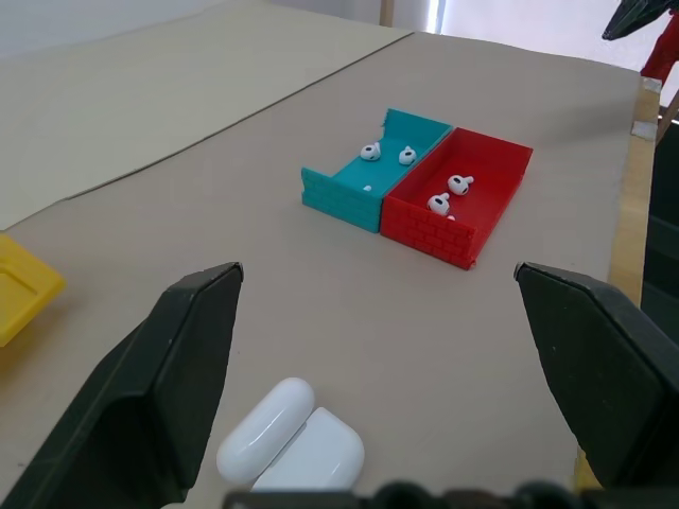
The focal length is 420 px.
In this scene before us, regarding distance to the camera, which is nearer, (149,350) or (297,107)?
(149,350)

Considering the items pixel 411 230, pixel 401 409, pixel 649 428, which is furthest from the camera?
pixel 411 230

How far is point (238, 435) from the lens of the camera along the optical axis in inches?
6.47

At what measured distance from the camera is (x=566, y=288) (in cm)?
8.2

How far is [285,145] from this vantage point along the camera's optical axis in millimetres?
399

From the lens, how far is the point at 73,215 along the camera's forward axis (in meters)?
0.304

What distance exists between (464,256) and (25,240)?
298mm

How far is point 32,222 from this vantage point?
0.296 meters

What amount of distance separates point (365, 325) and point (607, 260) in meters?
0.190

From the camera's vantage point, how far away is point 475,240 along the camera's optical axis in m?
0.278

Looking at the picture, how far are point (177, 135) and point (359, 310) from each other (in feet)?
0.913

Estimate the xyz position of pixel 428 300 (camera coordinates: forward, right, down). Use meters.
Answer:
(0.254, 0.054, 0.027)

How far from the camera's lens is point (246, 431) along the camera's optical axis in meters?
0.166

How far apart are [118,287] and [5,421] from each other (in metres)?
0.087

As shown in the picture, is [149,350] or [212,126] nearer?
[149,350]

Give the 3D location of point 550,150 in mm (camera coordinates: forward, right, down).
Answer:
(419, 214, -108)

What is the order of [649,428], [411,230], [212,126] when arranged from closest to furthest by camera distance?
[649,428]
[411,230]
[212,126]

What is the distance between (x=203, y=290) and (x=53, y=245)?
0.260 m

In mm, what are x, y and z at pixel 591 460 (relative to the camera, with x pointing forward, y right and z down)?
(75, 46, 37)

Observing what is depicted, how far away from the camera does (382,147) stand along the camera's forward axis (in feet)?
1.317

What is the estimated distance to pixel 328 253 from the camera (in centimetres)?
28.3

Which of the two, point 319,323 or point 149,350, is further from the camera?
point 319,323

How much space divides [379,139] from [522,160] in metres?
0.137
